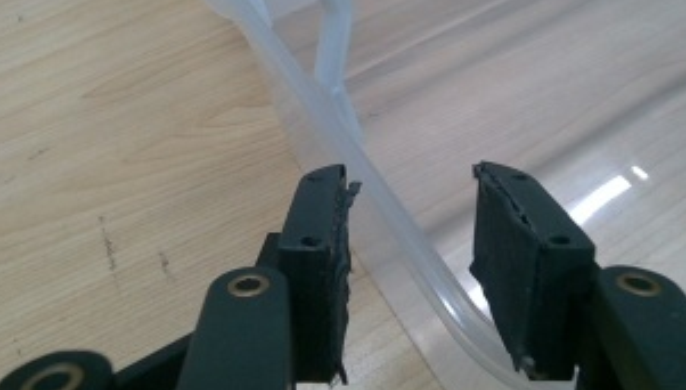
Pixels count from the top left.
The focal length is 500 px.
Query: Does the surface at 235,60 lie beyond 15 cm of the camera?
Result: yep
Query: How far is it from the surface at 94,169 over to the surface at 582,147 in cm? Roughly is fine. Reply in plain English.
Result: Taking depth into account, the surface at 94,169 and the surface at 582,147 are 23 cm apart.
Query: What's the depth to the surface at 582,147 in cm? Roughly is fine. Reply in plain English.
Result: By my estimate, the surface at 582,147 is 22 cm from the camera.
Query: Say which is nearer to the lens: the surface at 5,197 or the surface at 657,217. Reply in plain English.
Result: Measured from the camera, the closer of the surface at 5,197 and the surface at 657,217 is the surface at 657,217.
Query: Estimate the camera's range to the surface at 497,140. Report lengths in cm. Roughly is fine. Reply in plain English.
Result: Seen from the camera, the surface at 497,140 lies at a depth of 23 cm.
